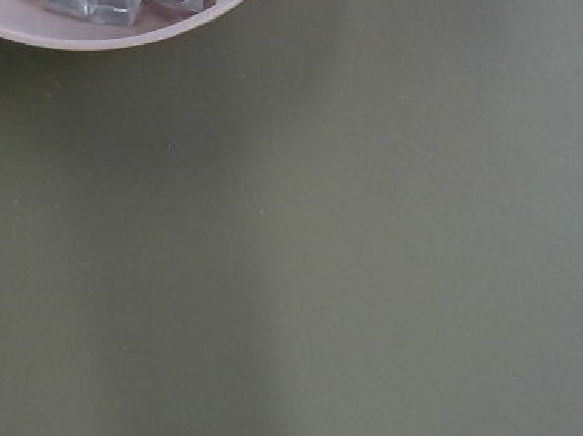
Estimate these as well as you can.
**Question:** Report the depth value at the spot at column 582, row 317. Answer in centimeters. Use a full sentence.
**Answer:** The spot at column 582, row 317 is at a depth of 36.3 centimetres.

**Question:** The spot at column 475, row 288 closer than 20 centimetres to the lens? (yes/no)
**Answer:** no

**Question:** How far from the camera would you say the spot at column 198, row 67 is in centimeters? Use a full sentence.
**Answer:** In camera coordinates, the spot at column 198, row 67 has a depth of 36.3 centimetres.

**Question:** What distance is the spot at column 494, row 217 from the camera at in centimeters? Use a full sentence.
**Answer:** The spot at column 494, row 217 lies at roughly 36.0 centimetres from the camera.

